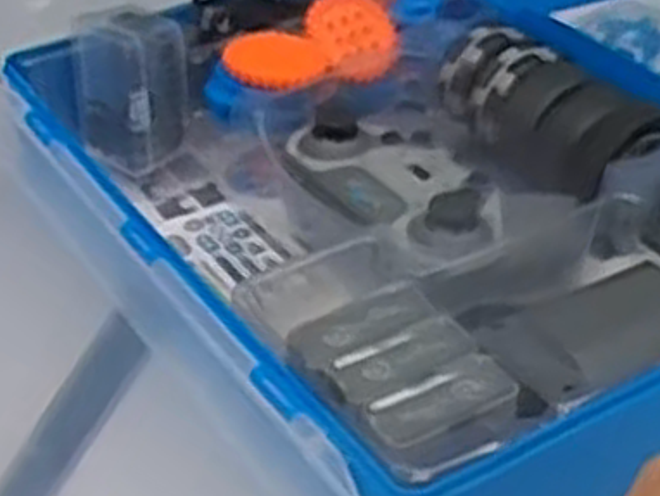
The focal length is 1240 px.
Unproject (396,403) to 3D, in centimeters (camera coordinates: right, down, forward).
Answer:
(2.3, 5.4, 42.2)

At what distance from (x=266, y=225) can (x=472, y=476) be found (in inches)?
9.42

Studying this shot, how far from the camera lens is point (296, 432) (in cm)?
42.4

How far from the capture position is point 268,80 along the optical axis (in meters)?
0.605

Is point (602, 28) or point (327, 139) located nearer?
point (327, 139)

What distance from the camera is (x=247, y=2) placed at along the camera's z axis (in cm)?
68.3

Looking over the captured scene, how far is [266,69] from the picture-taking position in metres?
0.611

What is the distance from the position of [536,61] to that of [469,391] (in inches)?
9.48

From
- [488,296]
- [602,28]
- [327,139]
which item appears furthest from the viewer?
[602,28]

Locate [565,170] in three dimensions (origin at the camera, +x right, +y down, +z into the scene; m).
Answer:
(0.109, -0.035, 0.575)

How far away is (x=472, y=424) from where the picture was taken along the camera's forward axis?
0.421 metres

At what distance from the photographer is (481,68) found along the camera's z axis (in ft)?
2.072

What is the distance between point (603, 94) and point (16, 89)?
287mm

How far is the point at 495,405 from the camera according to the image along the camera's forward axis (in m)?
0.428

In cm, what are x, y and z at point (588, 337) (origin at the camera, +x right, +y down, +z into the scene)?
(10.2, 3.6, 48.9)

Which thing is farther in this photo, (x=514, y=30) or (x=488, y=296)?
(x=514, y=30)

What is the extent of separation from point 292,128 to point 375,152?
53mm

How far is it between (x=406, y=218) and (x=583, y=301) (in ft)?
0.275

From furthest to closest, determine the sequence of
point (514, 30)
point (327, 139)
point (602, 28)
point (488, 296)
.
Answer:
1. point (602, 28)
2. point (514, 30)
3. point (327, 139)
4. point (488, 296)

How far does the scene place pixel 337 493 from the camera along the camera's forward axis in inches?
15.76

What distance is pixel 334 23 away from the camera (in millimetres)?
653

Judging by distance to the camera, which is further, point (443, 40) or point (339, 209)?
point (443, 40)

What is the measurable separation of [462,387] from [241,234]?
0.701ft
